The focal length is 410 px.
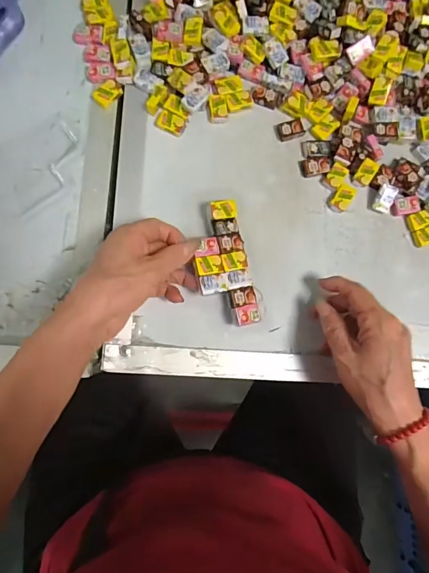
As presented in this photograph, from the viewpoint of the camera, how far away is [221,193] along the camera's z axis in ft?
1.304

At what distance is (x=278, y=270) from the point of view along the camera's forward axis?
394mm

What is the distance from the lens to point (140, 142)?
1.317 ft

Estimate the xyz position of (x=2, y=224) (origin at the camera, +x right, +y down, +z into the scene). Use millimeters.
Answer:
(-197, -58, 380)

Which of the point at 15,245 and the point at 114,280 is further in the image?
the point at 15,245

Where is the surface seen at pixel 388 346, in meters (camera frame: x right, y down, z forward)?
(0.133, 0.046, 0.311)

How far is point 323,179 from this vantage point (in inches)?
16.14

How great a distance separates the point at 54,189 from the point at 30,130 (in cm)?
6.3

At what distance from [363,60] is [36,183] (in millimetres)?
340

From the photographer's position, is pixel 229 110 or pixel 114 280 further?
pixel 229 110

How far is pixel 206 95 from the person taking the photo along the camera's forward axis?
1.303 feet

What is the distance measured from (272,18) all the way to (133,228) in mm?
255

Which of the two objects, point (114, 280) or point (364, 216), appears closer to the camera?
point (114, 280)

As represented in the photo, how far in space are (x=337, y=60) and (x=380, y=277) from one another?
0.711 feet

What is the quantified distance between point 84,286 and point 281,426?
0.372 meters

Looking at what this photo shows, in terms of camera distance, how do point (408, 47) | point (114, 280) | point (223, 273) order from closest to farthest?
point (114, 280)
point (223, 273)
point (408, 47)

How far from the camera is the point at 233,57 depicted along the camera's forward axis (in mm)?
408

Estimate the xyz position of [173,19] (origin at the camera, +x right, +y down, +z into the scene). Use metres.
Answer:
(-0.041, -0.269, 0.412)

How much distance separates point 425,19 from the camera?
42.0cm

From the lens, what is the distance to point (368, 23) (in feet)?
1.342

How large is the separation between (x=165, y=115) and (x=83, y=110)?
0.273 feet

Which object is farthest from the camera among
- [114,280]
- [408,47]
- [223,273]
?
[408,47]

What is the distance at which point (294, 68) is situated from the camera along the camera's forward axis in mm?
409
